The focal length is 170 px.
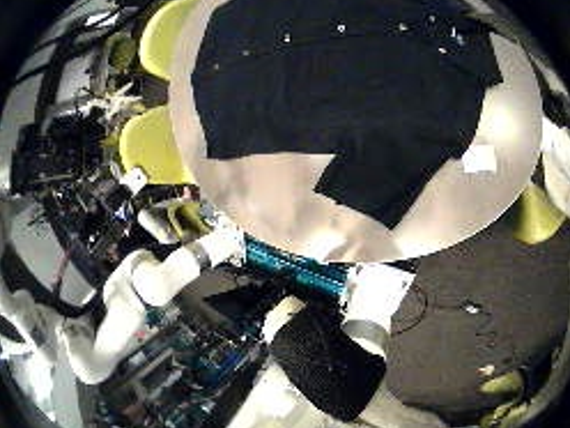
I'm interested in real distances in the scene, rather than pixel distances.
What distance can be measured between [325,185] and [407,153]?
131mm

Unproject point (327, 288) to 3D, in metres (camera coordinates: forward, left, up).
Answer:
(0.430, -0.115, -0.199)

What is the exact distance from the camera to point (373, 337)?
21.5 centimetres

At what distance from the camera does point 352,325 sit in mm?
250

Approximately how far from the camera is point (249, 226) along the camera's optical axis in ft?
1.376

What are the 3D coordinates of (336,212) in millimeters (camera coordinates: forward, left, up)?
(293, -89, 3)

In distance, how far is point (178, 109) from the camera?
44.1 cm

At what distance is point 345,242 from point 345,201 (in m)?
0.079

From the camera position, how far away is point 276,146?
30.5 cm

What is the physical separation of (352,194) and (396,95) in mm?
159

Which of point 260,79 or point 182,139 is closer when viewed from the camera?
point 260,79

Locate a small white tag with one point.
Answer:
(476, 164)

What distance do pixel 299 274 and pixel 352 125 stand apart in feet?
1.266

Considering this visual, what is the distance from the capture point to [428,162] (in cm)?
18.7

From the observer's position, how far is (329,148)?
258mm

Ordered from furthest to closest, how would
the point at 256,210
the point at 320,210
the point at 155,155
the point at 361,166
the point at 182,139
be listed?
1. the point at 155,155
2. the point at 182,139
3. the point at 256,210
4. the point at 320,210
5. the point at 361,166

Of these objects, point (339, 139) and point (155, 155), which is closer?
point (339, 139)

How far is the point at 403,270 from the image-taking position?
0.994 feet
